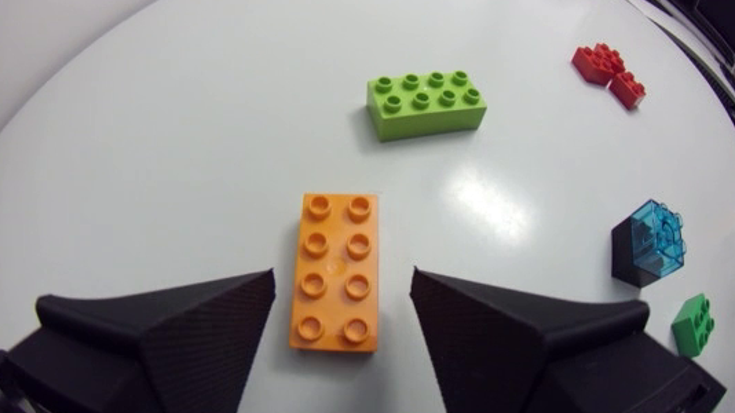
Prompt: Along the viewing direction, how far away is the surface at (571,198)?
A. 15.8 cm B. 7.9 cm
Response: A

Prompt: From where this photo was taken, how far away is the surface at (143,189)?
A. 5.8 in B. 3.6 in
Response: A

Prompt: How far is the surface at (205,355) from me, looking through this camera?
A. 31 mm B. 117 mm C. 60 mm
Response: C

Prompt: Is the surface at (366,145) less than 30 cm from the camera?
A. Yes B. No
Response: A

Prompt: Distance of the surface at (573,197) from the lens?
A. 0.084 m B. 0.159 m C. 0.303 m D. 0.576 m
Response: B

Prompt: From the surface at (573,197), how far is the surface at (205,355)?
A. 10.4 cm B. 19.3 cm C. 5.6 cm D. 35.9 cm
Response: B

